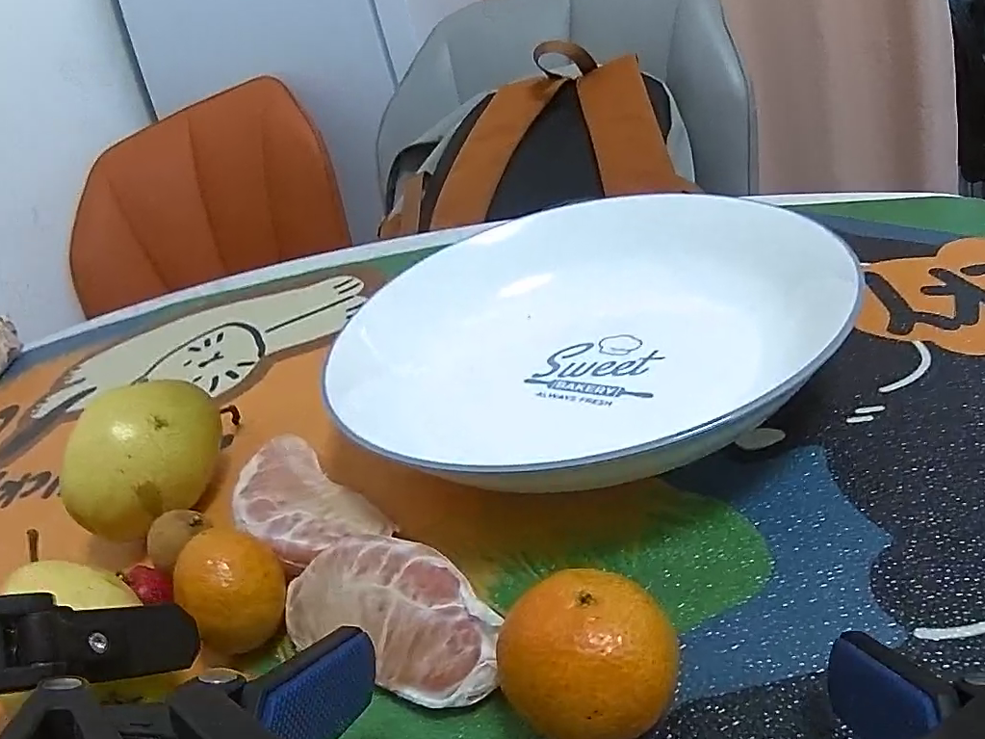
To drag the small brown fruit at (172,527) toward the middle of the image, which side of it do you hold, right or left?
A. left
B. right
B
If a bug swapped left and right in a detector, which object would it wrongly call the right one, the small brown fruit at (172,527) or the small orange at (584,645)?
A. the small brown fruit
B. the small orange
A
Pulling a blind down over this picture from the top, which disappears first: the small brown fruit at (172,527) or the small orange at (584,645)?
A. the small orange
B. the small brown fruit
B
